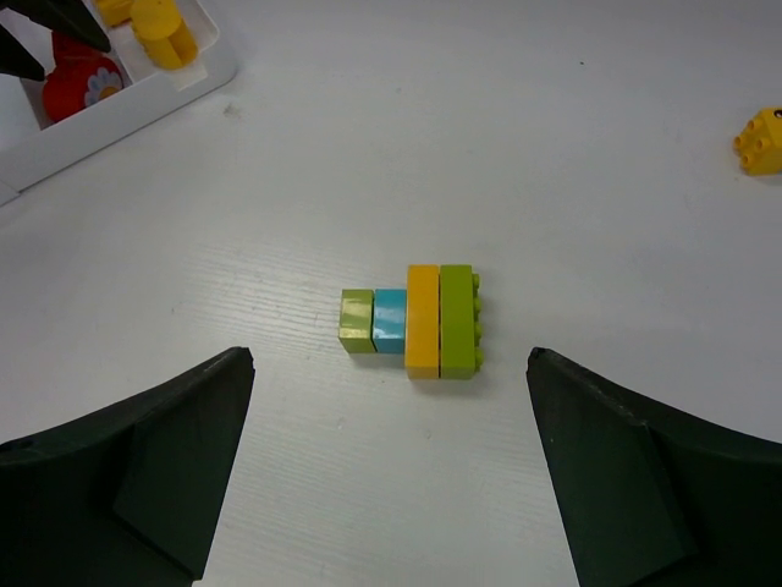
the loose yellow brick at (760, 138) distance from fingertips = 0.312 metres
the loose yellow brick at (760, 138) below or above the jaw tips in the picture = above
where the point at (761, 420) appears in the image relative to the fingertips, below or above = below
